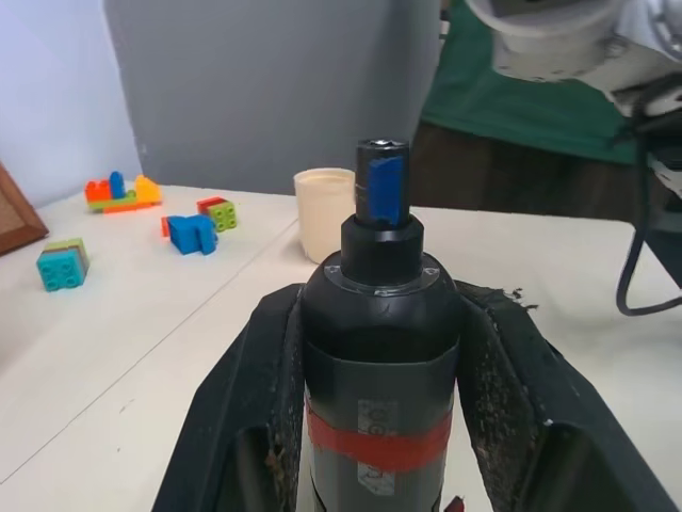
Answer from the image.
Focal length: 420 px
the point at (372, 428) further from lens than the point at (203, 307)
no

Find out if the point at (279, 469) is farther than 3 centimetres from the camera
yes

How far back from the lens is the point at (383, 425) (centimeters)?
Estimated at 8.4 centimetres.

